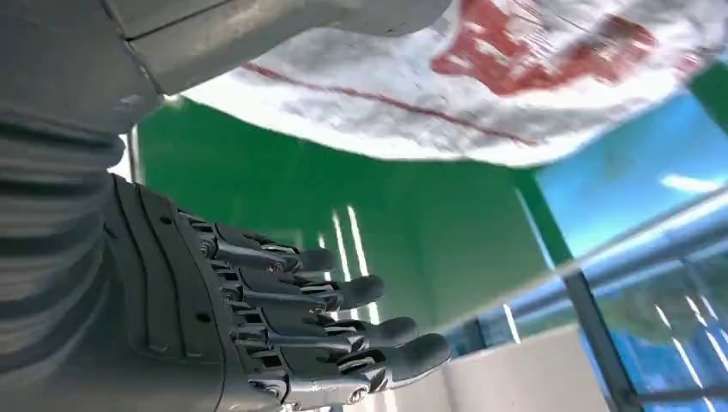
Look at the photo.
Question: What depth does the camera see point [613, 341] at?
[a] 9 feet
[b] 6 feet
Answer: a

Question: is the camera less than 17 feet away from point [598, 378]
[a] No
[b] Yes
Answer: b

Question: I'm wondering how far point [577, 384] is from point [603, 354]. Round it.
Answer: 1 foot

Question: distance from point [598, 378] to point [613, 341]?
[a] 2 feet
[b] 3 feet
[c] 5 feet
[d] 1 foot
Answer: d

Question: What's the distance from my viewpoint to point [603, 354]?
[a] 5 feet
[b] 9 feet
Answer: b

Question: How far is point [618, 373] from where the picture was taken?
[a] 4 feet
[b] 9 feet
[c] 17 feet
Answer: b

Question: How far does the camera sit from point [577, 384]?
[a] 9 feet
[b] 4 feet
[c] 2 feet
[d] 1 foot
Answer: a

